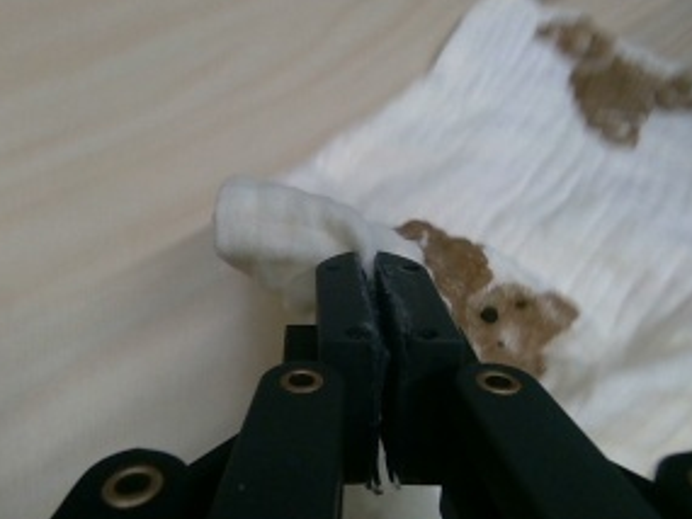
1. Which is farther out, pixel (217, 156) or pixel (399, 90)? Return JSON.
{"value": "pixel (399, 90)"}
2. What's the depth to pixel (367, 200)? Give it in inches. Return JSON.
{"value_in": 7.3}
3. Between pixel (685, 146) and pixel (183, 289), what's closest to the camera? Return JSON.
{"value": "pixel (183, 289)"}
